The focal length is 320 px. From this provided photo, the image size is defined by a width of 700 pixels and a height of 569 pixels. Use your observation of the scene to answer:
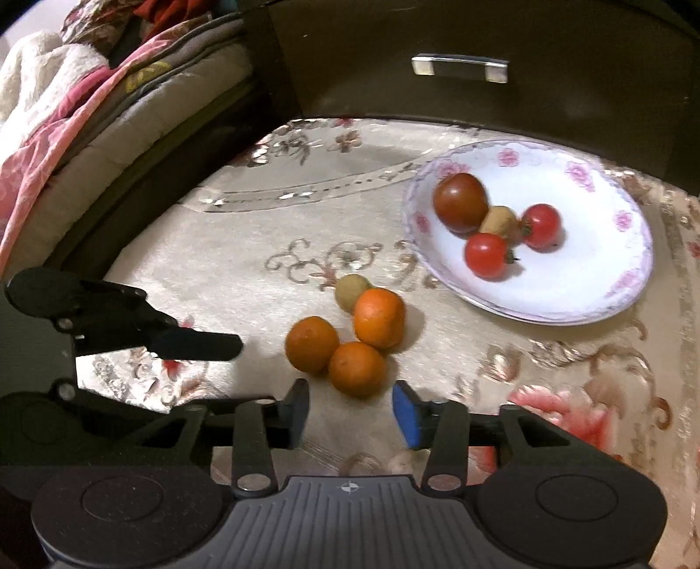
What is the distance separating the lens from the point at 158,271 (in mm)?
283

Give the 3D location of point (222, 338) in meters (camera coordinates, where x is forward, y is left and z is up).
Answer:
(0.175, 0.074, -0.016)

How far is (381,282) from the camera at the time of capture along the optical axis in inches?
8.73

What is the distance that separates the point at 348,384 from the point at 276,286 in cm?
10.8

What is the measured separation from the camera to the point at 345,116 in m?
0.353

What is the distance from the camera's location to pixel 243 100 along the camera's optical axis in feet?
1.216

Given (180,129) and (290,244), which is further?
(180,129)

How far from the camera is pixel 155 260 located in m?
0.291

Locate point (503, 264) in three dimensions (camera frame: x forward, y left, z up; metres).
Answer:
(0.177, -0.090, 0.027)

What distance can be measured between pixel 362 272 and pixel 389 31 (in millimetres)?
250

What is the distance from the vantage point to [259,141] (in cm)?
38.3

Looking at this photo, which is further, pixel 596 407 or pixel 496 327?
pixel 496 327

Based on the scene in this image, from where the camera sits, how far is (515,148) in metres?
0.225

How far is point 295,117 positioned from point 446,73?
0.766ft

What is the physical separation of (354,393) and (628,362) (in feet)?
0.552

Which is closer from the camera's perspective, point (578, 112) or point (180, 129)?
point (578, 112)

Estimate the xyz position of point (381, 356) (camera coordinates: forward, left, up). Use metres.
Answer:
(0.191, -0.018, -0.028)

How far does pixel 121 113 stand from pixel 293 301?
0.298 meters

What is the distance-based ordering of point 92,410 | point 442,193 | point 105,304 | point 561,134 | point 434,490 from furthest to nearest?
point 561,134
point 442,193
point 105,304
point 92,410
point 434,490

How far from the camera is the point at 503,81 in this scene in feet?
0.689

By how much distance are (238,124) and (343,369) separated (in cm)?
38.9

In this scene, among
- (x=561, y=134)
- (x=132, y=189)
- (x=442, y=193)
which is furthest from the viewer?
(x=132, y=189)

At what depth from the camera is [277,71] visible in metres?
0.330
